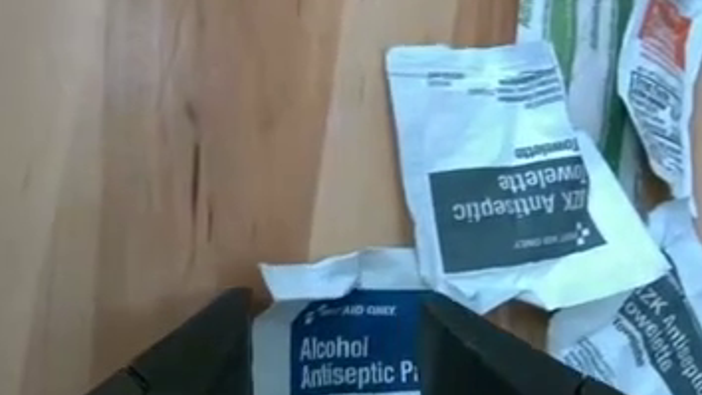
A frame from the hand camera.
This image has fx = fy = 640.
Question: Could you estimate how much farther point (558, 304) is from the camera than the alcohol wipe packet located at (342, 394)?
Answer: Looks like 0.8 inches.

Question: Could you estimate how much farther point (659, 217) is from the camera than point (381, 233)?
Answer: Looks like 1.3 inches.

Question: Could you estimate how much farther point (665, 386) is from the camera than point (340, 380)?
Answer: Looks like 1.5 inches.

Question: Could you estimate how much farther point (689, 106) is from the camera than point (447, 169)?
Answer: Looks like 1.4 inches.

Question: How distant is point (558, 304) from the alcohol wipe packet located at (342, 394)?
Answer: Close to 1.9 inches.

